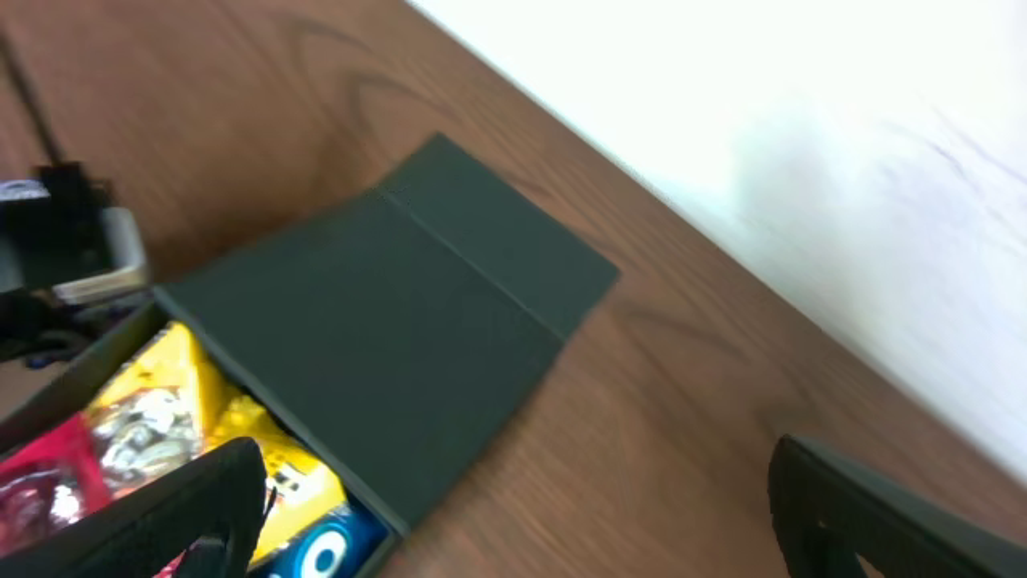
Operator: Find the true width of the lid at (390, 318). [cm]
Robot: 20.1 cm
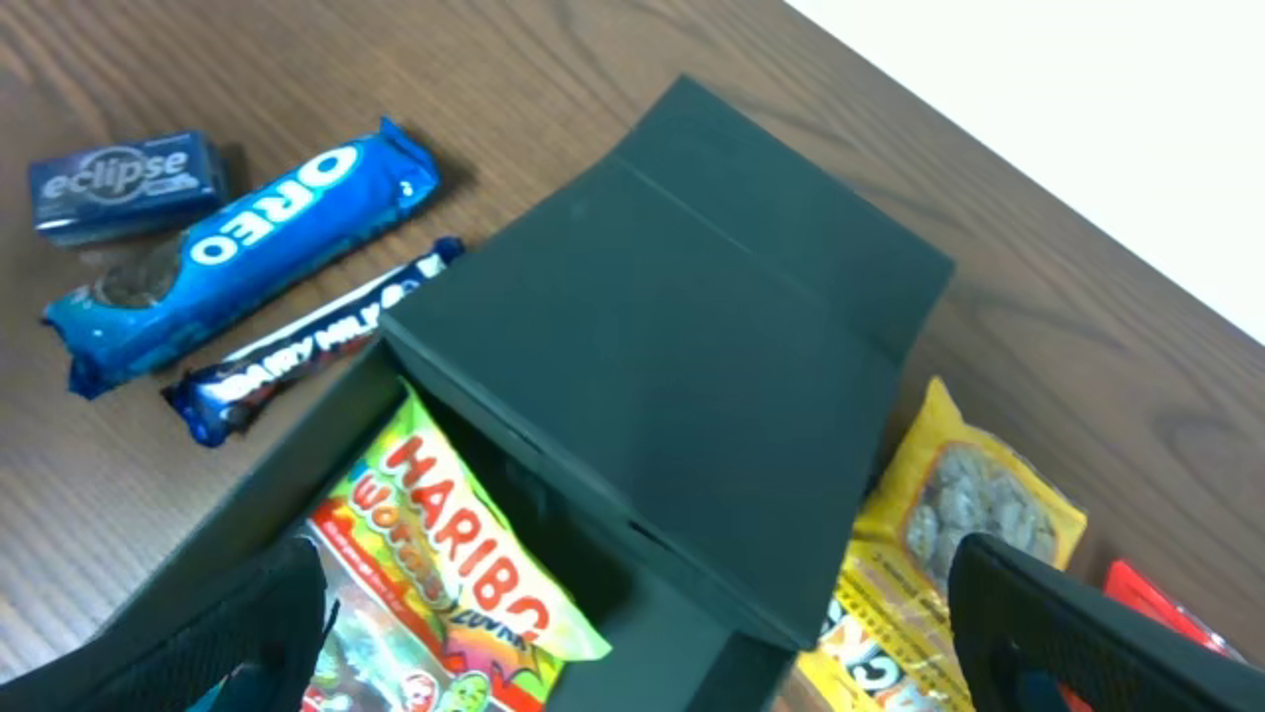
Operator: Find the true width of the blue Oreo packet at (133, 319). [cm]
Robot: 4.3 cm
